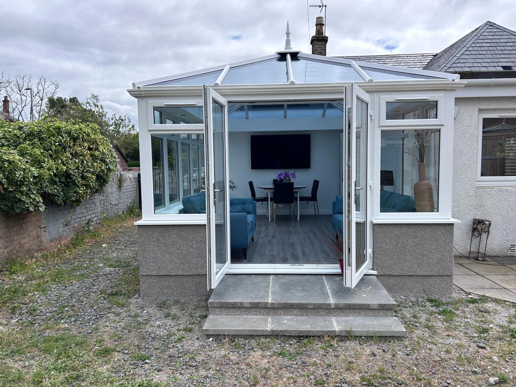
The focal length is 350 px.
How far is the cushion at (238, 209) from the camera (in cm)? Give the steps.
Endpoints: (229, 209), (244, 208)
True span ≈ 23.5 cm
Span in the image = √((244 − 229)² + (209 − 208)²) = 15 px
Depth = focal length × true span ÷ span in the image = 350 × 23.5 ÷ 15 = 548.3 cm
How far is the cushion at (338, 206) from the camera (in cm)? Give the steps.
Endpoints: (337, 195), (338, 214)
True span ≈ 31.6 cm
Span in the image = √((338 − 337)² + (214 − 195)²) = 19 px
Depth = focal length × true span ÷ span in the image = 350 × 31.6 ÷ 19 = 582.1 cm
